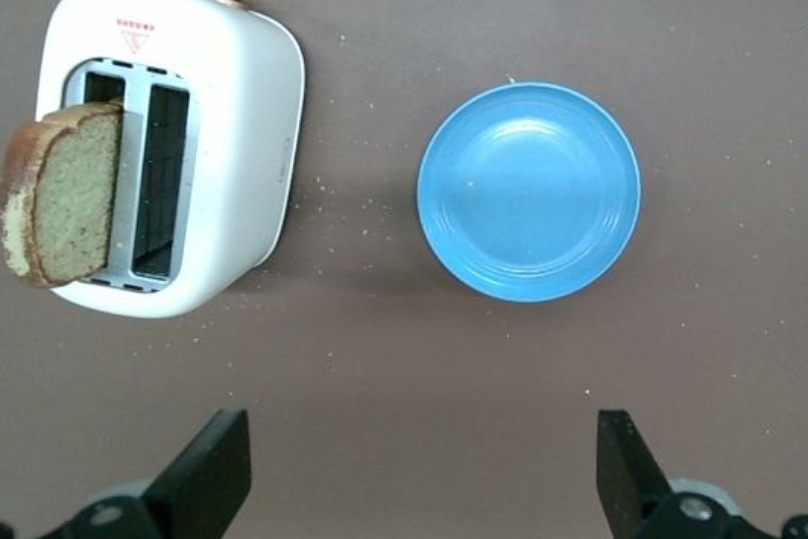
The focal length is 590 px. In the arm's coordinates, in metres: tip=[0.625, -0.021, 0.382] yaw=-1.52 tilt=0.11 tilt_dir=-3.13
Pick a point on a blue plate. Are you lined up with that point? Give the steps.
Blue plate: at (529, 190)
Going straight down, the gripper lands at: (452, 185)
Gap right in the image ≈ 0.070 m
Gap up in the image ≈ -0.007 m
Image right, in the arm's axes = (cos(yaw), sin(yaw)) = (cos(-1.52), sin(-1.52)) = (0.051, -0.999)
Image up, in the arm's axes = (-sin(yaw), cos(yaw)) = (0.999, 0.051)
Move = gap right * image right + gap up * image up = 0.070 * (0.051, -0.999) + (-0.007) * (0.999, 0.051) = (-0.003, -0.070) m
New position = tip + move = (0.625, -0.021) + (-0.003, -0.070) = (0.622, -0.091) m
Distance to move = sqrt((-0.003)^2 + (-0.070)^2) = 0.070 m
Lined up (within 0.02 m)? 0.070 >= 0.02, so no
